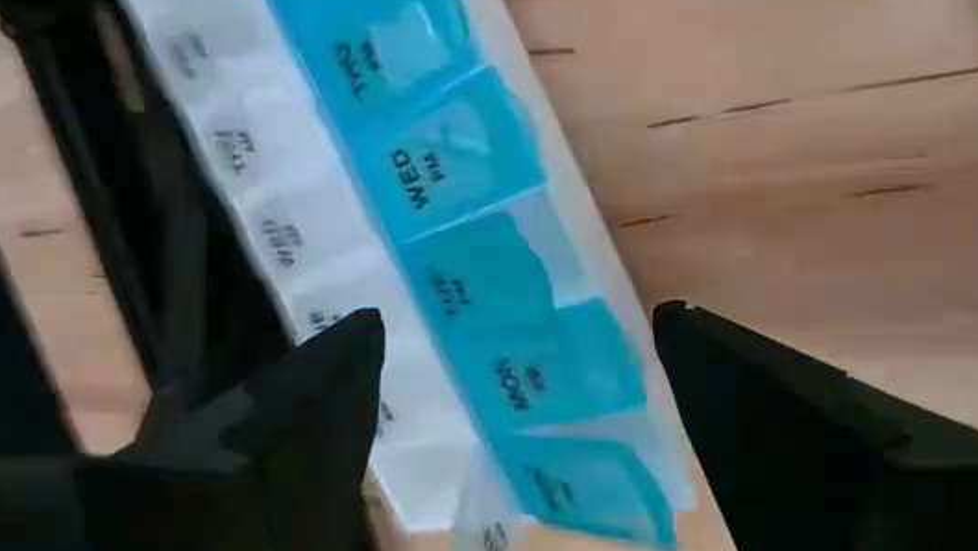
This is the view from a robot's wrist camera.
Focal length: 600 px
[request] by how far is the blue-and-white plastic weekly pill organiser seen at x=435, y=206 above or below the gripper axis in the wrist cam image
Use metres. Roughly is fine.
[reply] Up: 0.01 meters.
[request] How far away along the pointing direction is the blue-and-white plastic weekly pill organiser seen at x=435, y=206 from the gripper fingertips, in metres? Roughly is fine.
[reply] 0.05 meters.
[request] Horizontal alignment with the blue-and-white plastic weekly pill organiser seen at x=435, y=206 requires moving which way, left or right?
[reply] Left.
